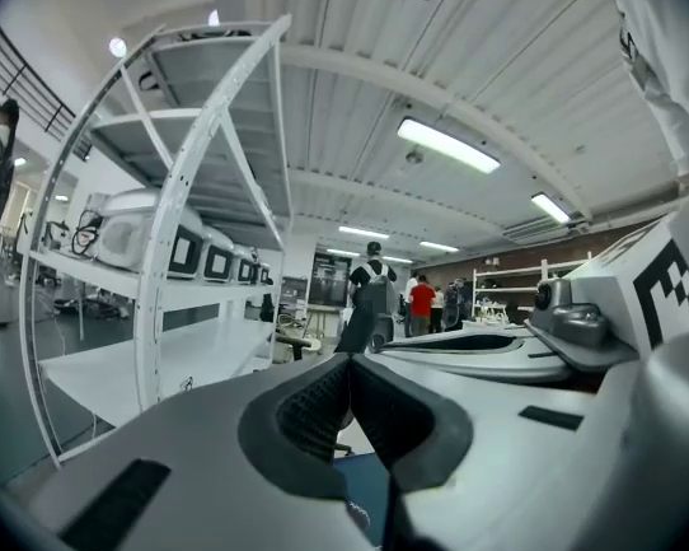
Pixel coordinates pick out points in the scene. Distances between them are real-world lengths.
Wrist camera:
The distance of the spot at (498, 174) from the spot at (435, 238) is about 273 centimetres.
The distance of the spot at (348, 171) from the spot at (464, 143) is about 179 centimetres.
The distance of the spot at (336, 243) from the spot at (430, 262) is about 290 centimetres.
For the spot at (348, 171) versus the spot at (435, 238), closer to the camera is the spot at (348, 171).
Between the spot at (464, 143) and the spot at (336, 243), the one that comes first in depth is the spot at (464, 143).
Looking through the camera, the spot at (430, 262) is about 553 centimetres away.
